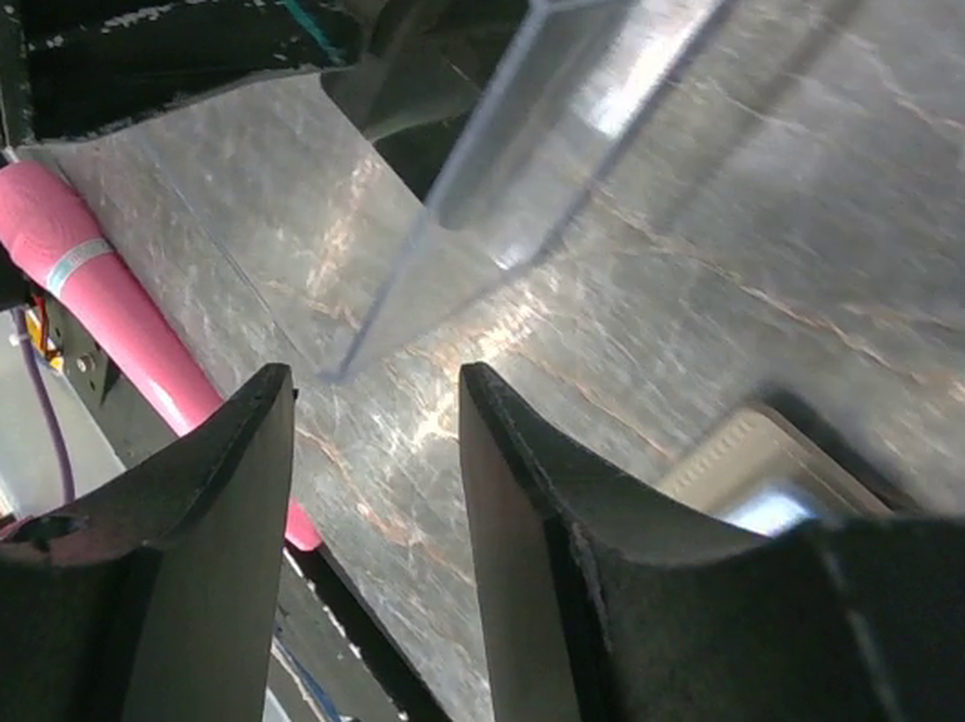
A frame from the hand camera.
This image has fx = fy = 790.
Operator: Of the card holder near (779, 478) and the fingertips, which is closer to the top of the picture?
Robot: the fingertips
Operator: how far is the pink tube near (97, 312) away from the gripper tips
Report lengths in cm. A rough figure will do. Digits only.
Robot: 25
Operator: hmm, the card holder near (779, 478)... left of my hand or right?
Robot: right
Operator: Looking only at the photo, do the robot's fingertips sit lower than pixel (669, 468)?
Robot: no
